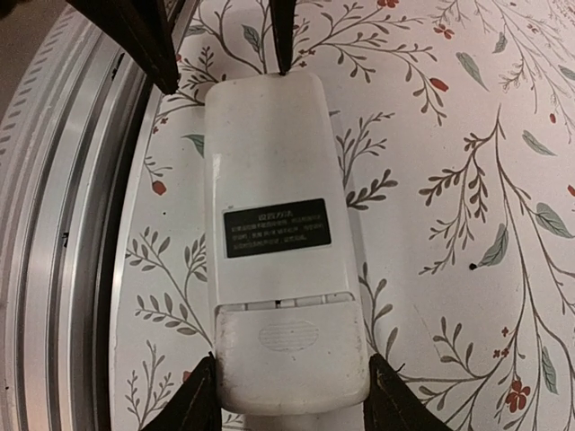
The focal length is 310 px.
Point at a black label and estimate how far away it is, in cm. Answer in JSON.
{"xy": [286, 226], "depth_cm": 10.7}
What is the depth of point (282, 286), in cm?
10.0
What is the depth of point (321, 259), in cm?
10.3
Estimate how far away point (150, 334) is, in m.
0.115
